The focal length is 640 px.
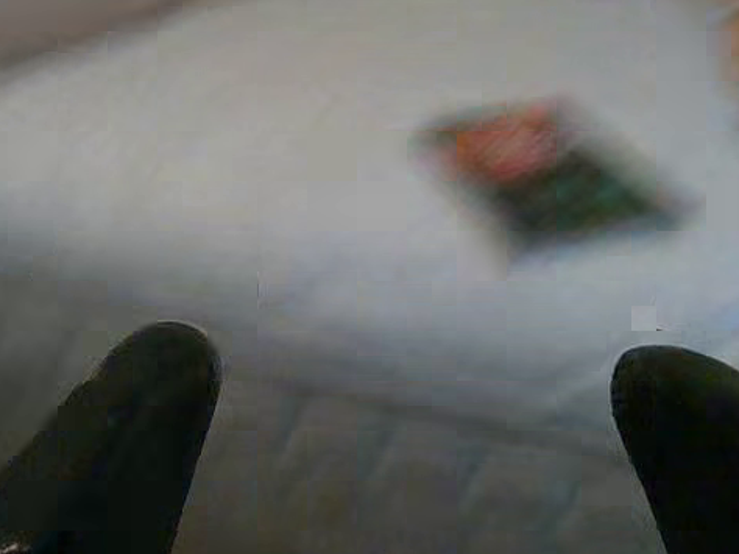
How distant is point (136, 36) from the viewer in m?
0.858

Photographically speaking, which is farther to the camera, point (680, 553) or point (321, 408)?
point (321, 408)

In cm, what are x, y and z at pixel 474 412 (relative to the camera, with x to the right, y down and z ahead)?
(7.1, 9.2, 42.6)

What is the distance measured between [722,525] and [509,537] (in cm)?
43.1

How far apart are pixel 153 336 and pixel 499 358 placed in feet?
1.129

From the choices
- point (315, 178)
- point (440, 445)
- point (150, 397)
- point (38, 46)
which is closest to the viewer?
point (150, 397)

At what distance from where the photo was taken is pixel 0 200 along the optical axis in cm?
51.8

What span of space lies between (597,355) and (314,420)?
8.11 inches

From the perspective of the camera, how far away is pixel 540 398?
1.347 ft

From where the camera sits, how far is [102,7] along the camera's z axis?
2.883 feet

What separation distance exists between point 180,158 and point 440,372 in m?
0.296

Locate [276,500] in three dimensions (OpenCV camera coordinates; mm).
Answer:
(-78, 188, 526)

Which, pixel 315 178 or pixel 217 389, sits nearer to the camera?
pixel 217 389

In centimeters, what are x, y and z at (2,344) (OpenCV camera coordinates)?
(-31.3, 5.8, 53.7)

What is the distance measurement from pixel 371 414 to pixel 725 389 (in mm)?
385

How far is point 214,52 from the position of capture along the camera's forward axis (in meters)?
0.811

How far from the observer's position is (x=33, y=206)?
20.22 inches

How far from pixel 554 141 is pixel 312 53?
1.253 feet

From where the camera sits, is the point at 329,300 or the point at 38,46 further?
the point at 38,46

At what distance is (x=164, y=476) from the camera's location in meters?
0.078

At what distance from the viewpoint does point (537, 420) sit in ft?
1.360

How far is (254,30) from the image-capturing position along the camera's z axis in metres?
0.883

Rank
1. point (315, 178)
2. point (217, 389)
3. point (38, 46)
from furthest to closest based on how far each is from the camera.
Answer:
point (38, 46)
point (315, 178)
point (217, 389)
